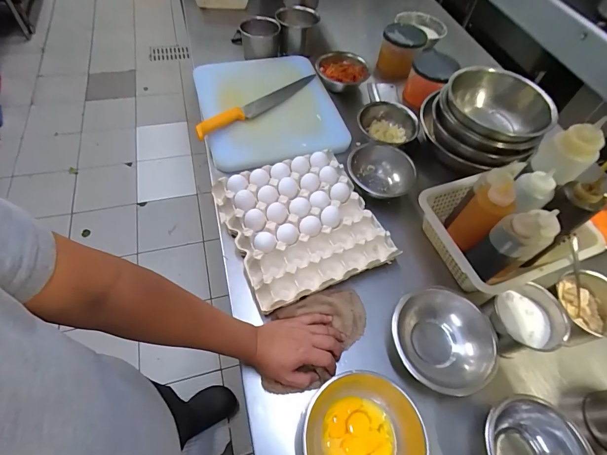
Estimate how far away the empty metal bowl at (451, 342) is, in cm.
57.2
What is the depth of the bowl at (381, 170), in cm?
78.1
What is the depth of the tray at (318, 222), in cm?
67.9
